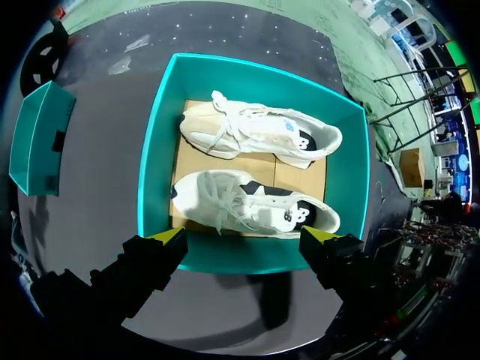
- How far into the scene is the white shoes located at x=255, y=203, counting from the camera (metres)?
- about 0.226 m
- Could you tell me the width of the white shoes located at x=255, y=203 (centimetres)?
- about 8.5 cm
